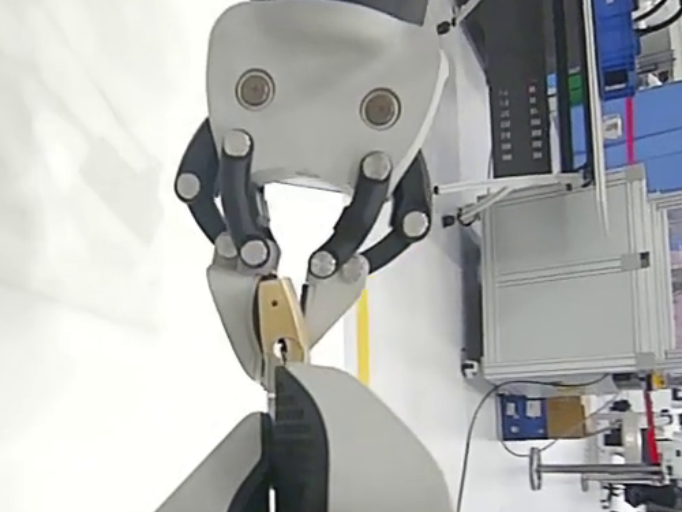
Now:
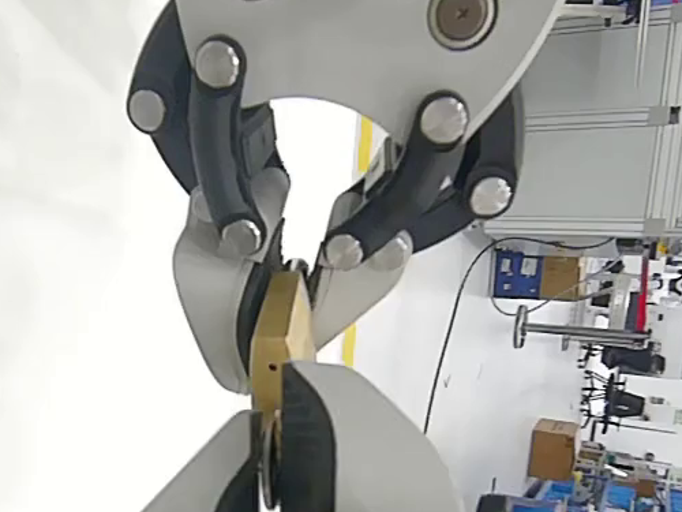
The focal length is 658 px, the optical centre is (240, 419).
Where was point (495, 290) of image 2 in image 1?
[504, 433]
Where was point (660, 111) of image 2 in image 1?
[631, 257]
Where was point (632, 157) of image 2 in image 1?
[611, 300]
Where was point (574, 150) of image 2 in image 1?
[557, 298]
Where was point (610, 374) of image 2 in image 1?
out of view
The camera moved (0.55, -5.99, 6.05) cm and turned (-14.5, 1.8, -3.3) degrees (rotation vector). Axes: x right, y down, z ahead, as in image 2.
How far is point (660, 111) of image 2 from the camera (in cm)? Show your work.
In image 1: (631, 257)
Lens distortion: too large to triangulate
Depth ≈ 264.0 cm
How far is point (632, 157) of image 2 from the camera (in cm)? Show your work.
In image 1: (611, 300)
Lens distortion: too large to triangulate
Depth ≈ 272.2 cm
